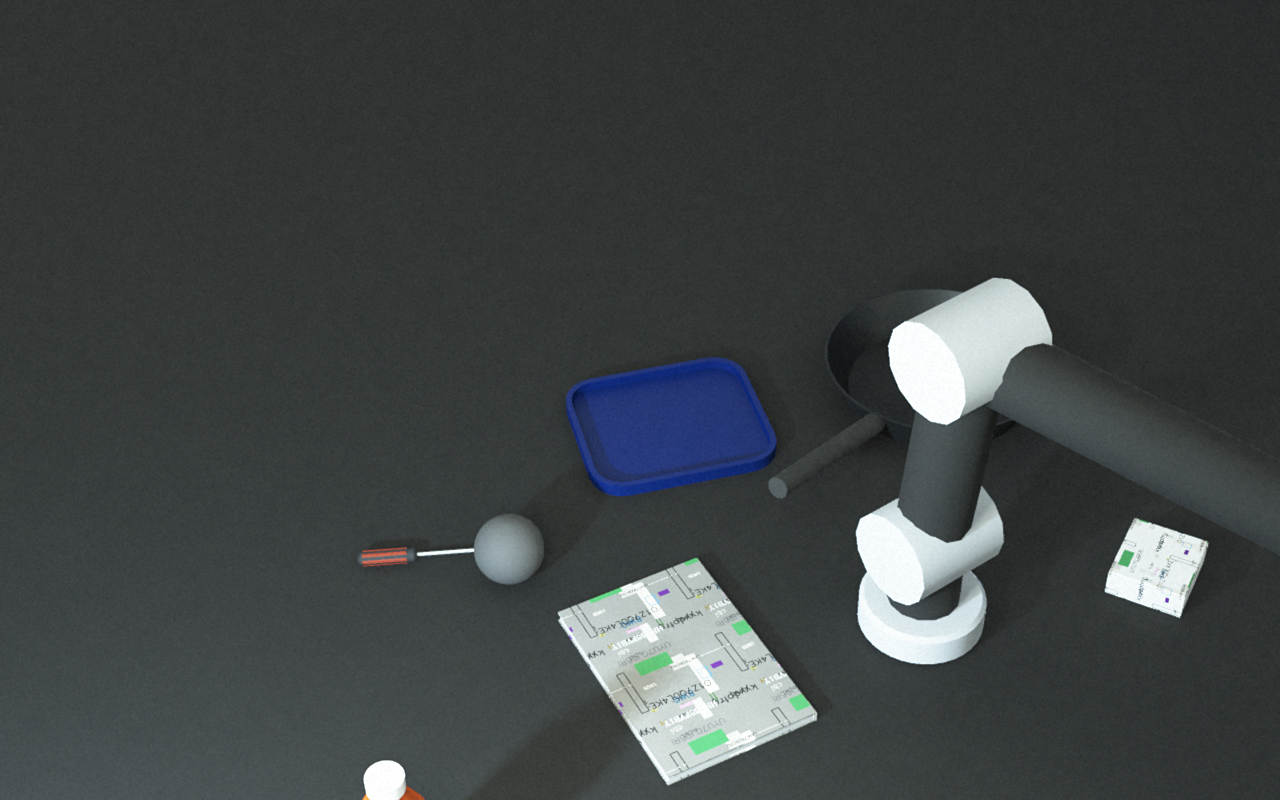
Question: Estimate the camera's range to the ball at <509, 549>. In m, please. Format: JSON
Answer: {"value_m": 1.68}

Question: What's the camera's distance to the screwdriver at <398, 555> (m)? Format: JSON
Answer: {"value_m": 1.74}

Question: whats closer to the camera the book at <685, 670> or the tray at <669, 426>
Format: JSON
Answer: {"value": "book"}

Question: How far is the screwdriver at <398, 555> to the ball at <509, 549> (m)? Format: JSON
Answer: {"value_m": 0.13}

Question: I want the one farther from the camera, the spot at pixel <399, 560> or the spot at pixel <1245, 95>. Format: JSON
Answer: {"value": "spot at pixel <1245, 95>"}

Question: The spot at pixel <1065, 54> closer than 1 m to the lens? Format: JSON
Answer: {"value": false}

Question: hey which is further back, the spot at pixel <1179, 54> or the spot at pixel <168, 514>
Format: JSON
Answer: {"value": "spot at pixel <1179, 54>"}

